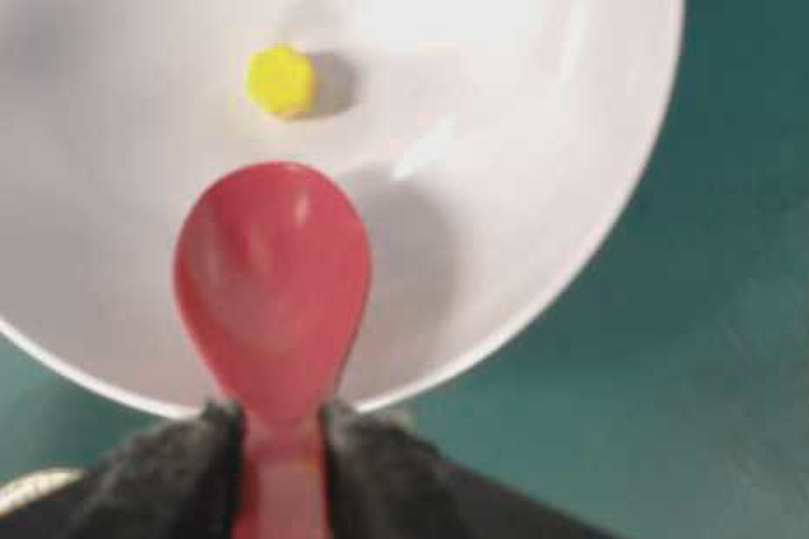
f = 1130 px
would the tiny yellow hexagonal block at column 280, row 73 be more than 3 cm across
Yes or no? no
